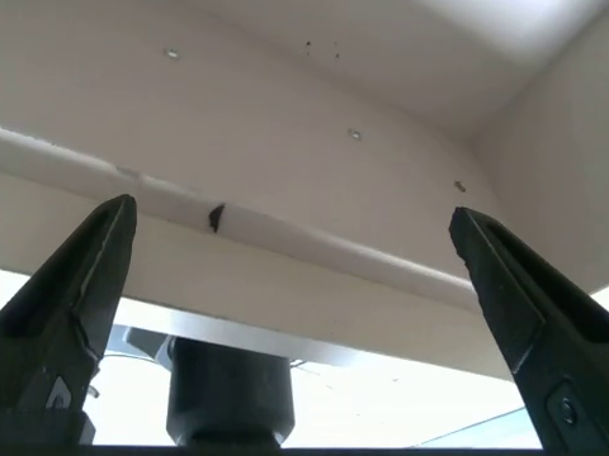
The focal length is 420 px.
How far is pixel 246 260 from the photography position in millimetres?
151

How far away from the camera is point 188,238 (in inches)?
5.63

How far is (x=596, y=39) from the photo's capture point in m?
0.23

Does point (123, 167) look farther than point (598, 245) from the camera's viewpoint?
No

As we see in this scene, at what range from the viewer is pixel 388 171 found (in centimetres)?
21.7

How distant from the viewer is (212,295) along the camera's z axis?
5.32 inches

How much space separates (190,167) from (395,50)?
0.16 m

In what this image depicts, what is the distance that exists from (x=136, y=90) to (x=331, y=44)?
0.424 ft

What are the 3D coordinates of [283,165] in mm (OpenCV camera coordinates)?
(-9, -27, 176)

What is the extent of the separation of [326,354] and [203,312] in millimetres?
51

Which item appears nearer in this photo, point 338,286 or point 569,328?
point 569,328

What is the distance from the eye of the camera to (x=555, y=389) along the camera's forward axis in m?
0.09

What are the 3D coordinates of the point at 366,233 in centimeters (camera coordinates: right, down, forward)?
(2.5, 0.2, 17.6)

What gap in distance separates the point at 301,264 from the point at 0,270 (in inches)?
3.95

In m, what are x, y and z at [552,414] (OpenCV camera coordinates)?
(0.050, 0.038, 0.088)

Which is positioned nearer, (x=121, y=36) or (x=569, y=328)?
(x=569, y=328)

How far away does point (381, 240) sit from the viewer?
0.587ft

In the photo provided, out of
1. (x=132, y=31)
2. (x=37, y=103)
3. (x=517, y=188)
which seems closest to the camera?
(x=37, y=103)

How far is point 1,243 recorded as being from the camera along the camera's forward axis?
0.358ft

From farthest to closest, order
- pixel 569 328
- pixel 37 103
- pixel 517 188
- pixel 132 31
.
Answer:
pixel 517 188 → pixel 132 31 → pixel 37 103 → pixel 569 328

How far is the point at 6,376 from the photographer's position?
64 millimetres

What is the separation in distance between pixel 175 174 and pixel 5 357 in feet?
0.28
